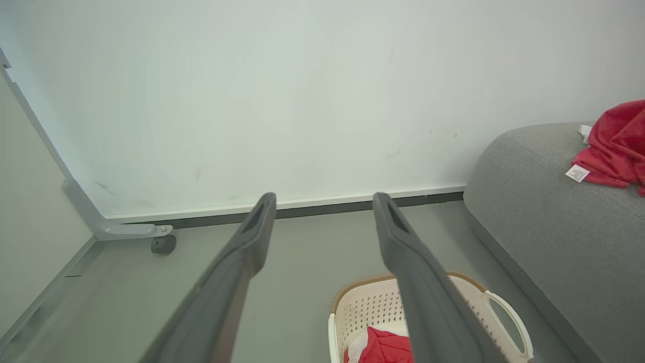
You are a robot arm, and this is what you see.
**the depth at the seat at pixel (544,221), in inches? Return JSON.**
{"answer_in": 18.4}

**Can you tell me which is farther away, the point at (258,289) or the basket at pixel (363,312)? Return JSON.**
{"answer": "point at (258,289)"}

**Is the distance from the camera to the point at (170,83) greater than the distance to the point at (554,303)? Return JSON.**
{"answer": true}

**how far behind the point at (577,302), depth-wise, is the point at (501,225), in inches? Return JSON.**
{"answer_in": 6.3}

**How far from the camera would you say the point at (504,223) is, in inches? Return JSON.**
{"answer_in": 22.1}

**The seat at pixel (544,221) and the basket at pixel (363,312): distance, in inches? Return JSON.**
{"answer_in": 15.9}

